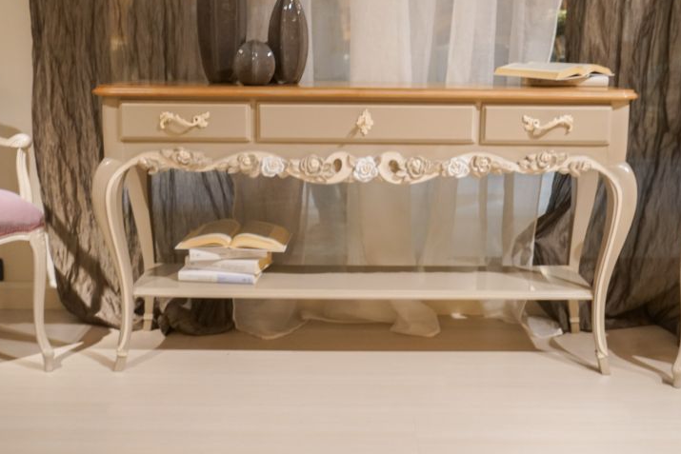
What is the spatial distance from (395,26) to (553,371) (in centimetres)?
122

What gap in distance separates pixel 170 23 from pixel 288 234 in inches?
31.9

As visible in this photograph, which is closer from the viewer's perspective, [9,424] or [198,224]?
[9,424]

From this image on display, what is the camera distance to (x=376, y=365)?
2318mm

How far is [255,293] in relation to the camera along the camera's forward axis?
87.4 inches

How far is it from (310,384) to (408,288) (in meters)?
0.41

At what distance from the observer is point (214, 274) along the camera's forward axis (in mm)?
2258

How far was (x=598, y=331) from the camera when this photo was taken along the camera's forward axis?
224 cm

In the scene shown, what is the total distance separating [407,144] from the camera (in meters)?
2.09

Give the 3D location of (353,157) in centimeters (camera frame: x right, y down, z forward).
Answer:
(4, -20, 209)

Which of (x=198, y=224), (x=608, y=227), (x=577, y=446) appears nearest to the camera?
(x=577, y=446)

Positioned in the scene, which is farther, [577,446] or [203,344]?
[203,344]

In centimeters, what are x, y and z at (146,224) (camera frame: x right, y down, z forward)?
(-65, -1, 247)

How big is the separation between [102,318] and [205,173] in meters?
0.63

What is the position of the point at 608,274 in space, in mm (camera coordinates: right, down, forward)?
(813, 143, 2203)

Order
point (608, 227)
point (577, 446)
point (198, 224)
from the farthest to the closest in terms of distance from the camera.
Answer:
point (198, 224)
point (608, 227)
point (577, 446)

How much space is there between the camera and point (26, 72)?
102 inches

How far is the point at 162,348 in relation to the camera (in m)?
2.46

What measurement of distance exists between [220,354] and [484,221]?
1.01m

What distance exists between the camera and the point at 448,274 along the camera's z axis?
2385mm

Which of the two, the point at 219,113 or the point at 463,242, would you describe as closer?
the point at 219,113

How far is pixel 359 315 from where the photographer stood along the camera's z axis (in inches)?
104

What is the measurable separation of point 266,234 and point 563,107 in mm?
996
